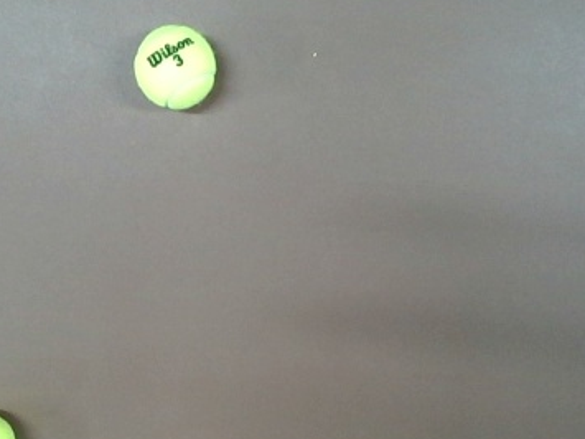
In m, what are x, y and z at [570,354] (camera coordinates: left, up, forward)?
(-0.277, -0.135, 0.651)

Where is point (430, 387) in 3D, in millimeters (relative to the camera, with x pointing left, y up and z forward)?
(-140, -170, 648)

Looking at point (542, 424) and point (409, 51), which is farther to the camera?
point (542, 424)

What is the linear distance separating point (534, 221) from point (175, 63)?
0.363 meters

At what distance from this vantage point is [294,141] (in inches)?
23.72

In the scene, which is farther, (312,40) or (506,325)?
(506,325)

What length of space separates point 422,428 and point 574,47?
38.6 cm

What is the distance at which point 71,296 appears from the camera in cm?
61.5

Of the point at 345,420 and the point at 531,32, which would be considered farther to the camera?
the point at 345,420

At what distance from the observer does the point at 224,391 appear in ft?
2.095

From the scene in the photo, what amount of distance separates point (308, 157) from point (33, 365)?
1.140ft

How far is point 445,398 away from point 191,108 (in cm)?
38.2

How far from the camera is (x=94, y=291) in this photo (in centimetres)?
61.5

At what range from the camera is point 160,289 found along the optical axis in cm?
61.8

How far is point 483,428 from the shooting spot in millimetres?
659

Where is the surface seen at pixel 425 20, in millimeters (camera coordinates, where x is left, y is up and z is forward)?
(-115, 172, 592)

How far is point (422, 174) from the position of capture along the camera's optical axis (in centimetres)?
61.4

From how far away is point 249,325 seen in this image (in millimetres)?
628

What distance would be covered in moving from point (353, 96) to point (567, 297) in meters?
0.287

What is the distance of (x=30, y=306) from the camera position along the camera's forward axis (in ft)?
2.015

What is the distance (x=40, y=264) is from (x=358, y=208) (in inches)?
12.34
